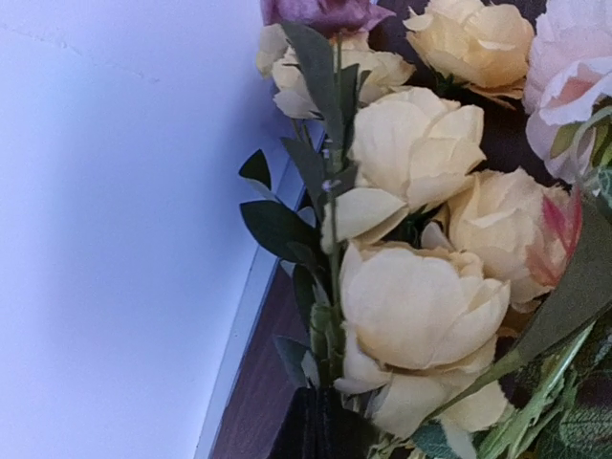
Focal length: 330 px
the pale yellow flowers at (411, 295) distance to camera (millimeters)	71
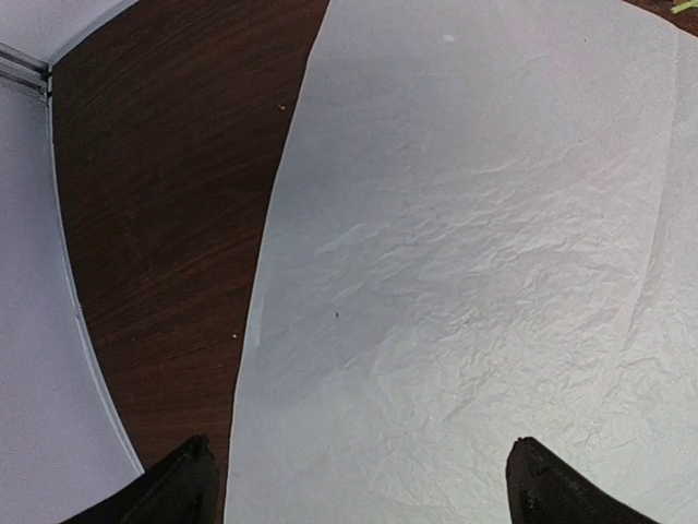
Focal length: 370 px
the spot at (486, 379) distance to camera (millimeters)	228
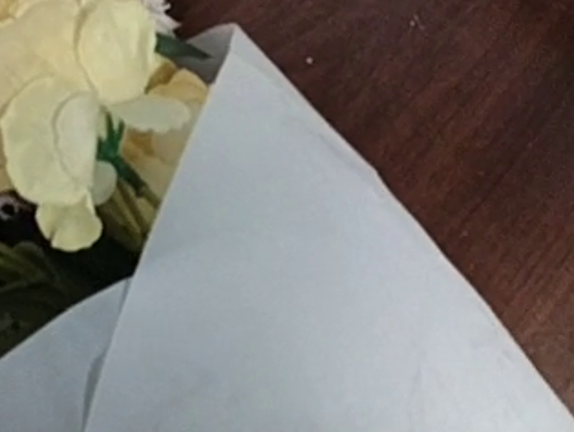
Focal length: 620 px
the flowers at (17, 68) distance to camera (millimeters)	126
